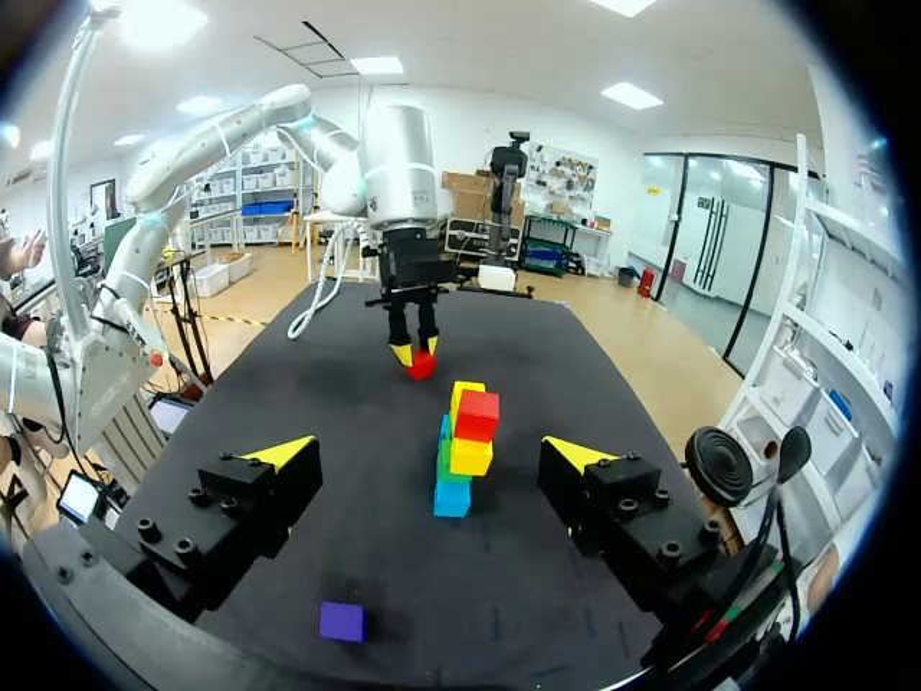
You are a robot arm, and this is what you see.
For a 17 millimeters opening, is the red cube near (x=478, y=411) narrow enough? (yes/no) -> No.
